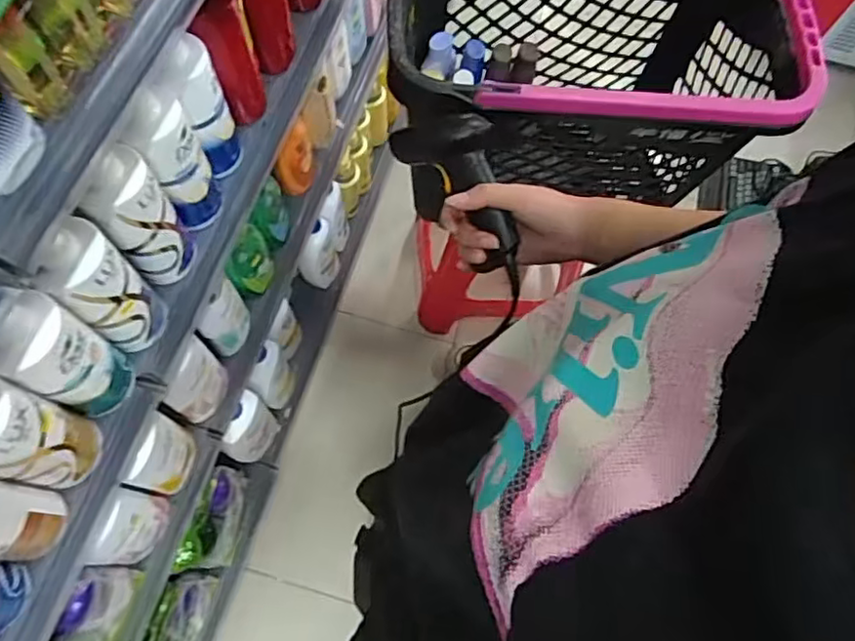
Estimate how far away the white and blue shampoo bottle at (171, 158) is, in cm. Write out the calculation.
Edges: (132, 97), (218, 213)
Physical span ≈ 16.2 cm
Span in pixels = √((218 - 132)² + (213 - 97)²) = 144 px
Focal length ≈ 640 px
Depth = focal length × physical span / span in pixels = 640 × 16.2 / 144 = 72.0 cm
